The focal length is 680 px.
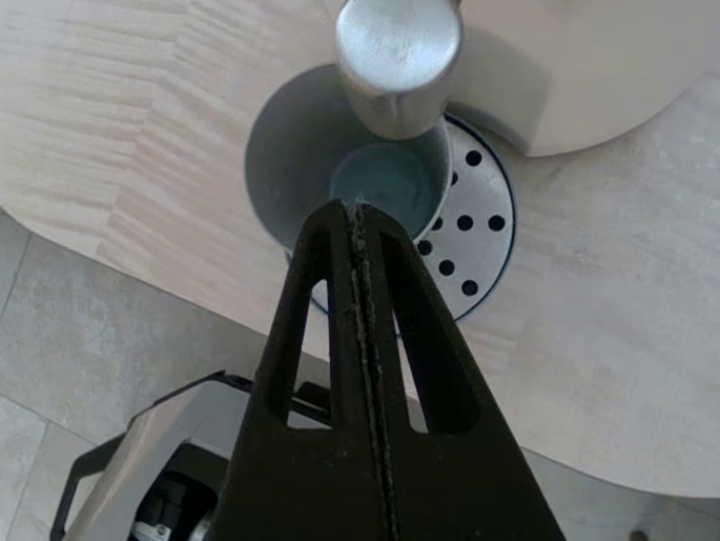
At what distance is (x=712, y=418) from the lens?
0.356 metres

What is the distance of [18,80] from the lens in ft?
1.420

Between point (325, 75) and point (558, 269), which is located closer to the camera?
point (325, 75)

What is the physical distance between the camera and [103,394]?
122.3 centimetres

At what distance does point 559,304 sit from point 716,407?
0.292 feet

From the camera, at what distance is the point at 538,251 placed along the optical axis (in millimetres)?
376

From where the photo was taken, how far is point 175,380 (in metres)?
1.190

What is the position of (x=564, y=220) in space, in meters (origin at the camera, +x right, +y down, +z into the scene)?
(0.108, -0.027, 0.374)

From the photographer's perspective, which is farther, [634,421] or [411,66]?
[634,421]

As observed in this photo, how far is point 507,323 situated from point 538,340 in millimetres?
18

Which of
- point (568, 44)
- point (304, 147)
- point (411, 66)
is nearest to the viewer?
point (411, 66)

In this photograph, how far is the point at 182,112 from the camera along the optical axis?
411mm

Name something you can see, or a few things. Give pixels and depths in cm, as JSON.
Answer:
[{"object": "round drip tray", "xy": [474, 233], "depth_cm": 33.6}, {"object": "grey-blue cup", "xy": [300, 168], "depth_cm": 25.9}]

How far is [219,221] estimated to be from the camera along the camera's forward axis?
1.329 feet

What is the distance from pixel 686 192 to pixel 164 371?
1.012m

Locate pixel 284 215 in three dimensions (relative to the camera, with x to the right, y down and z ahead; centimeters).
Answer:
(-2.9, -2.1, 24.8)

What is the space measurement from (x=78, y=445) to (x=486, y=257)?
3.716 ft

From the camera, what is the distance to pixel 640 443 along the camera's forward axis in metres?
0.362
